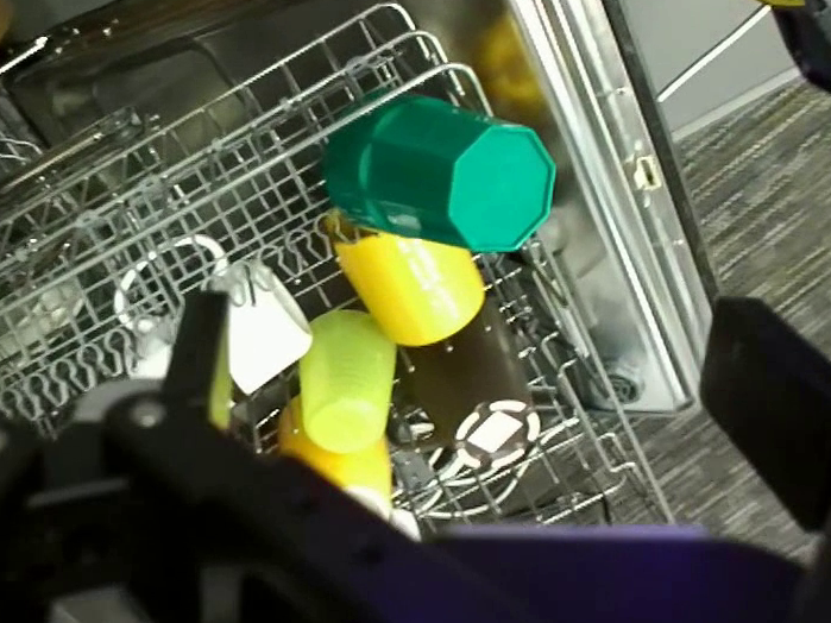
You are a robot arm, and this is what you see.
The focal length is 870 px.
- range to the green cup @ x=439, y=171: 436 millimeters
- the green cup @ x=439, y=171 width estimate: 70 millimeters
